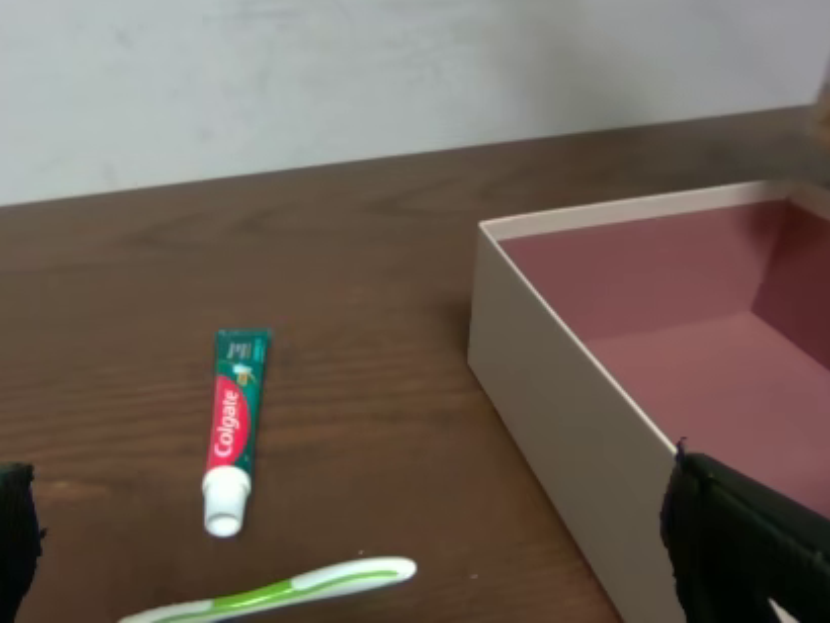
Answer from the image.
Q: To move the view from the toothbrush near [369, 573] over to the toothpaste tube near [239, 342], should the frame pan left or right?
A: Left.
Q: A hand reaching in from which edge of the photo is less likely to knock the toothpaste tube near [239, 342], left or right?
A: Right.
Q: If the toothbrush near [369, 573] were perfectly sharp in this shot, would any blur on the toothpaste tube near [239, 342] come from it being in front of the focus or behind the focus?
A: Behind the focus.
